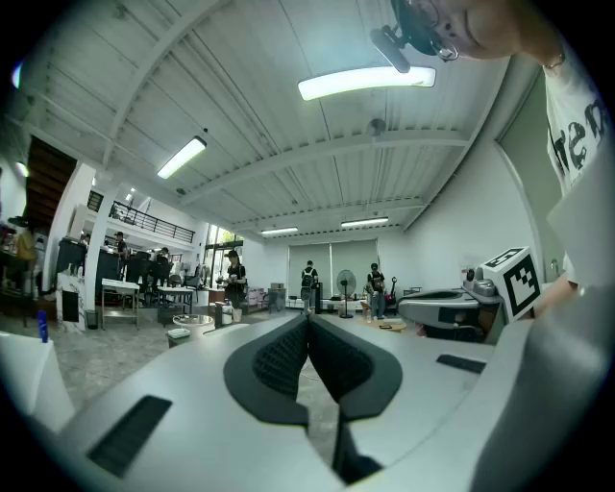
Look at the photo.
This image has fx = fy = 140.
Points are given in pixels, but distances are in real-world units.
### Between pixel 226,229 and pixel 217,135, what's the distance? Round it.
3.5 meters.

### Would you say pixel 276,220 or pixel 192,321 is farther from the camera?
Pixel 276,220.

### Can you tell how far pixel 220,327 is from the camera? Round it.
1.0 meters.

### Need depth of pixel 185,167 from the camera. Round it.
2.1 meters.

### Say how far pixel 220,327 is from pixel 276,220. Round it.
3.7 meters.

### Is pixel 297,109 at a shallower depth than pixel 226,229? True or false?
True.

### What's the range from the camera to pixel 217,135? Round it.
1.6 meters.

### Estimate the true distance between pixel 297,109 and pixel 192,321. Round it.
3.4 meters.

